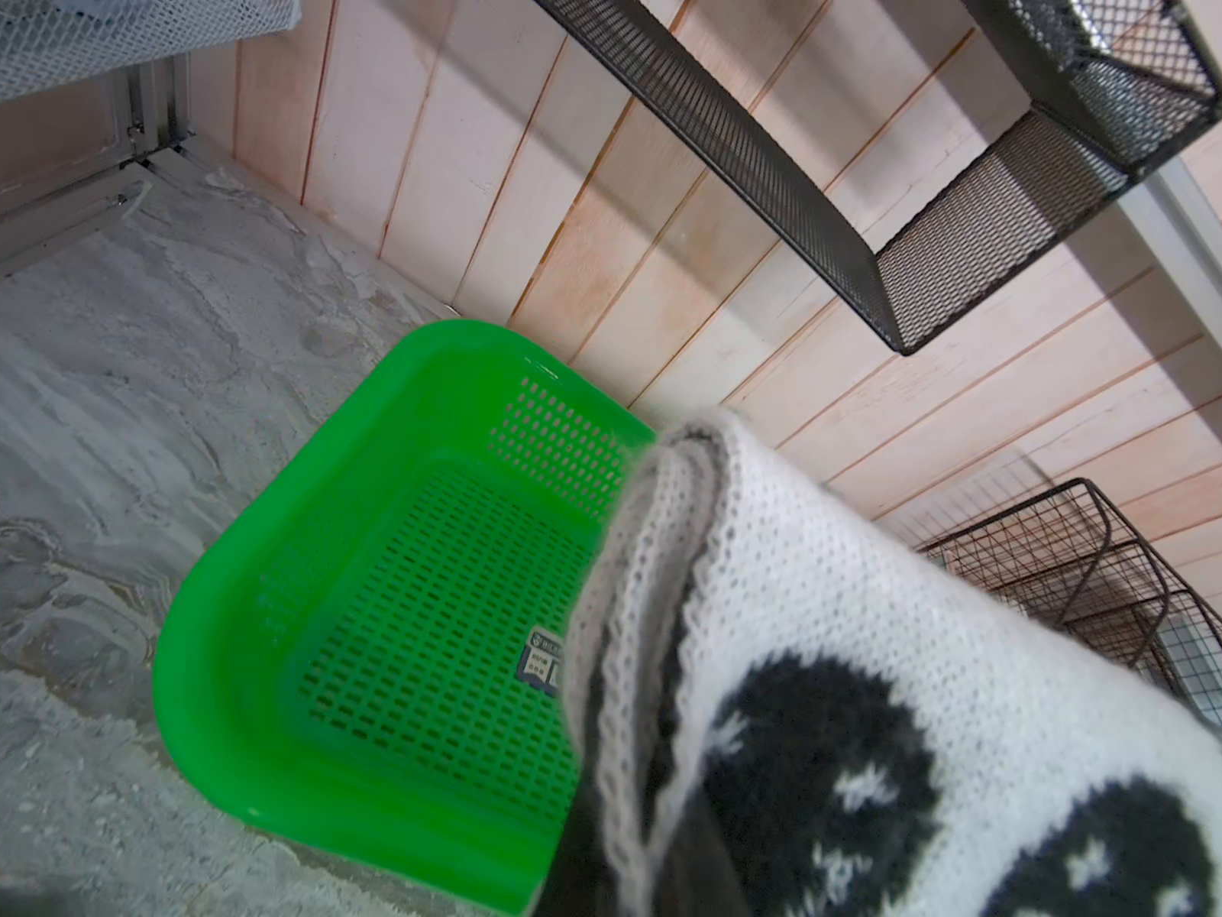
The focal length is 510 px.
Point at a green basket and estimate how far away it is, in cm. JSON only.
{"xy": [352, 717], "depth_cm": 27.1}
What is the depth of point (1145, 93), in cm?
19.2
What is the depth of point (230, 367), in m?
0.320
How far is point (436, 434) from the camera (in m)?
0.351
